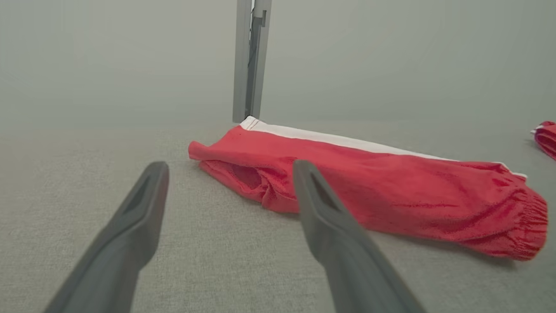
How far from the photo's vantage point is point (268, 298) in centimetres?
21.4

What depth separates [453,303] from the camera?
0.763 feet

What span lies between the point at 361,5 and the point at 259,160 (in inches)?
23.13

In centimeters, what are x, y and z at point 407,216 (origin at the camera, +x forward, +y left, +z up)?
(25.6, -10.0, -4.7)

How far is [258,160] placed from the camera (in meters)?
0.278

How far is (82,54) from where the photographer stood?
60.0cm

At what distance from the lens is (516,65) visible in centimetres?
89.3

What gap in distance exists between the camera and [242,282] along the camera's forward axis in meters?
0.220

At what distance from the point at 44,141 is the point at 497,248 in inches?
19.19

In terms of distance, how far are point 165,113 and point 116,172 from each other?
42.4cm

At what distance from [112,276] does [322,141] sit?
0.338m

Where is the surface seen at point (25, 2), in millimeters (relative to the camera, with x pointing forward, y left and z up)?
(524, 485, 299)

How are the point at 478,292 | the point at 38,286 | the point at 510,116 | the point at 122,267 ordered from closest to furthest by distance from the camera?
the point at 122,267 < the point at 38,286 < the point at 478,292 < the point at 510,116

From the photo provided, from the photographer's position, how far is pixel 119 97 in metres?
0.665

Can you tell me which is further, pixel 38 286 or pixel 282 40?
pixel 282 40

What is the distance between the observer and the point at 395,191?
10.12 inches

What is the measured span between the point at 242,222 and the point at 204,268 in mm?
56

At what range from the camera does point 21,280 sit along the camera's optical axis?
0.641ft

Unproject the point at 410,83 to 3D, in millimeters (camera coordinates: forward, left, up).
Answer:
(846, -341, 189)

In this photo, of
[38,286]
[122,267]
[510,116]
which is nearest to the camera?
[122,267]

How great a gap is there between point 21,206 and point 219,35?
20.37 inches

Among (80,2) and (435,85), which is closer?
(80,2)

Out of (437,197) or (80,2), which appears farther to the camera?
(80,2)
